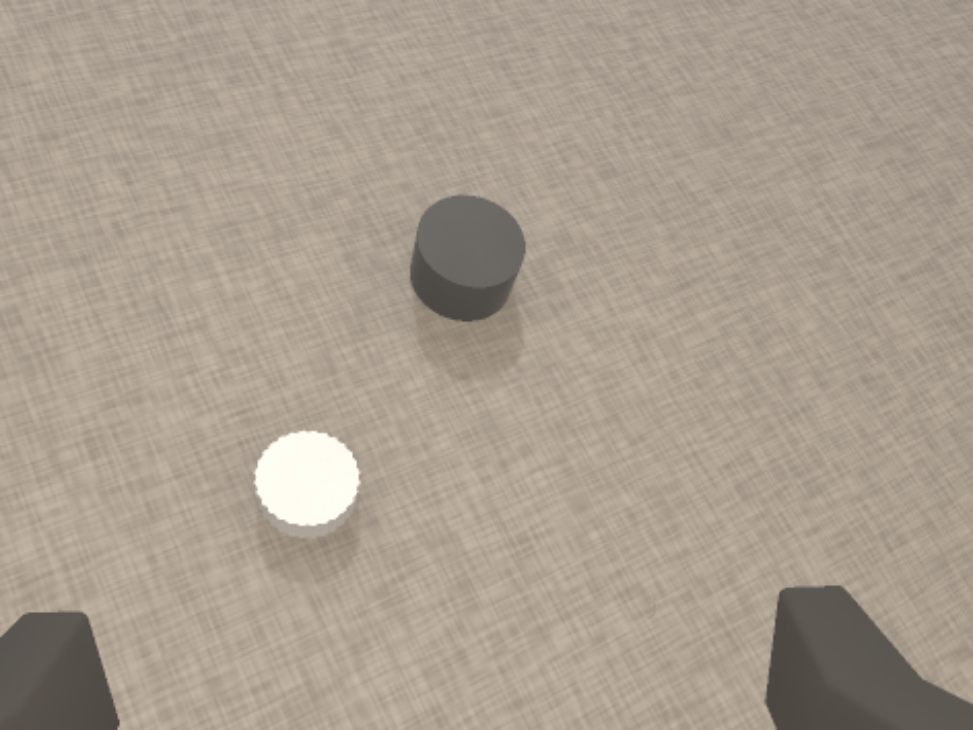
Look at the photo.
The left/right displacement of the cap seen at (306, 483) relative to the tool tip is 0.061m to the left.
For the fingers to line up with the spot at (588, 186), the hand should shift 0.050m to the right.
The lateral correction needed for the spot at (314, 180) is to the left.
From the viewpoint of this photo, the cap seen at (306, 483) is 0.302m away.
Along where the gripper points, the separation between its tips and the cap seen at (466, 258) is 0.256m.
